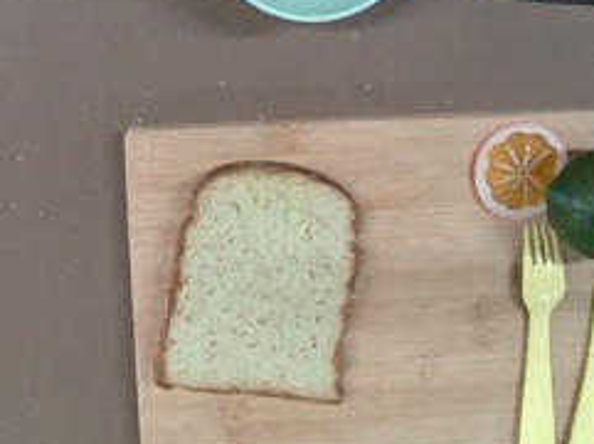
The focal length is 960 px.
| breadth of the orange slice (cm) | 4.7 |
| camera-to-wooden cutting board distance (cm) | 58.6 |
